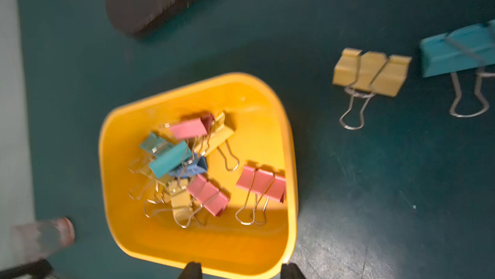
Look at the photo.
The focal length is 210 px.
**Question:** Which side of the blue clip located at 196,168, left or right as the camera sees it, would you poke so that it slides farther from the pink clip located at 276,192?
**Answer:** right

**Question:** Which side of the blue clip located at 196,168 is the inner side, facing the pink clip located at 276,192, in the image, right or left?
**Answer:** right

